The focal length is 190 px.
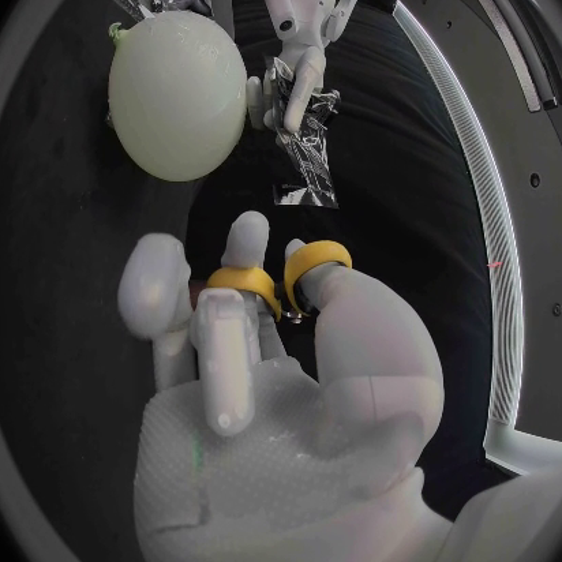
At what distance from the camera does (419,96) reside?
0.936 metres

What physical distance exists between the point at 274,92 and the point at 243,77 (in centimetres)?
3.8

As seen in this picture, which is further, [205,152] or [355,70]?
[355,70]

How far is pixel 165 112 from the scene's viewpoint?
0.396ft

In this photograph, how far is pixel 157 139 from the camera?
0.137 m

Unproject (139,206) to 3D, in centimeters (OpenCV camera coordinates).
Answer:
(-21.4, -8.6, 22.3)

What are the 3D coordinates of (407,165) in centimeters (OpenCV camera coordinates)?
(76.8, -56.6, 87.6)

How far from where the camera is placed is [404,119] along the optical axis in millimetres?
905

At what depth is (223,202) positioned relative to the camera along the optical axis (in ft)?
2.457

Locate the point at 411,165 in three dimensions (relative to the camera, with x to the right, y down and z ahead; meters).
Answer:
(0.805, -0.574, 0.878)

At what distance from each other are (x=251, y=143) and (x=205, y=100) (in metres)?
0.756

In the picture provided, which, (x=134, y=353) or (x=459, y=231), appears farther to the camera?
(x=459, y=231)

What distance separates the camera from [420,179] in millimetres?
876

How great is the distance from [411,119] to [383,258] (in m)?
0.937

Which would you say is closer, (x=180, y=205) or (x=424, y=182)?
(x=180, y=205)

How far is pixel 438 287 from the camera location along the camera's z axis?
2.745 ft

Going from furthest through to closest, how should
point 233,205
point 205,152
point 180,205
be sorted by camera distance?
1. point 233,205
2. point 180,205
3. point 205,152

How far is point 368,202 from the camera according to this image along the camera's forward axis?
0.838 meters

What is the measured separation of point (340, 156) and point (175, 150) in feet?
2.969

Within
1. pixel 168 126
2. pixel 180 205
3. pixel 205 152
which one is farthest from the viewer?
pixel 180 205

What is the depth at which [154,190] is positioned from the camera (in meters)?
0.249

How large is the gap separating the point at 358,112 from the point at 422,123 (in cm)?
59.2

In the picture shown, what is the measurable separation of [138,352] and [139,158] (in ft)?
0.697
